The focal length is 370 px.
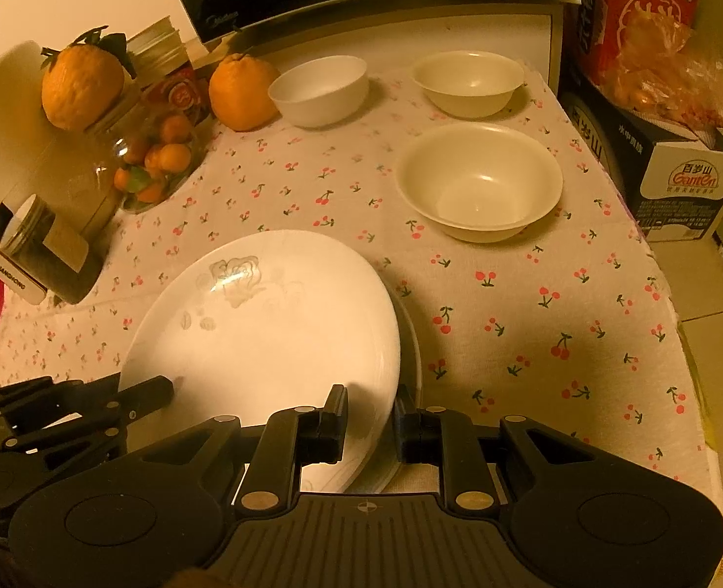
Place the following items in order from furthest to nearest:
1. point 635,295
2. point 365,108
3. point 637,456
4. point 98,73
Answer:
point 365,108, point 98,73, point 635,295, point 637,456

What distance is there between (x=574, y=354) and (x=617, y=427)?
5.5cm

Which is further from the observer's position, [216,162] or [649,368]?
[216,162]

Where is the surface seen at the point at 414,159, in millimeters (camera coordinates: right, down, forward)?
(40, -103, 265)

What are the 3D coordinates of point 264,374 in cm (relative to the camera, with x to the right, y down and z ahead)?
(-5.3, 4.3, 19.1)

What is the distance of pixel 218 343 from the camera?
205 mm

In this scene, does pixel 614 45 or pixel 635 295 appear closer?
pixel 635 295

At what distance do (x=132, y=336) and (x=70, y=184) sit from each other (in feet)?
0.760

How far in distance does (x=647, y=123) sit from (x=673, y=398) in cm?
49.0

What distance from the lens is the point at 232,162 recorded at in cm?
38.9

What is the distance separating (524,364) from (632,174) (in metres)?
0.488

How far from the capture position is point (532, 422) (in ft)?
0.267

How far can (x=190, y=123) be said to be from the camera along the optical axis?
0.390 meters

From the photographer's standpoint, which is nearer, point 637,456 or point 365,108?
point 637,456

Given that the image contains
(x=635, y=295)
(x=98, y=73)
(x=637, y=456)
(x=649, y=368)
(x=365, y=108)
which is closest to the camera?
(x=637, y=456)

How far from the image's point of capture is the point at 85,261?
0.336 meters

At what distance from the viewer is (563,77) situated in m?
0.595

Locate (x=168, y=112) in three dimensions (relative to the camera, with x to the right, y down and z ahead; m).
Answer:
(-0.238, -0.226, 0.368)

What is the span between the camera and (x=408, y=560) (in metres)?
0.042

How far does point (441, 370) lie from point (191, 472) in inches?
6.86

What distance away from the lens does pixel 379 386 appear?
0.463 feet

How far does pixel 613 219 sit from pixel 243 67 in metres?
0.412

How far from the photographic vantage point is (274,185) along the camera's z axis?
1.141ft
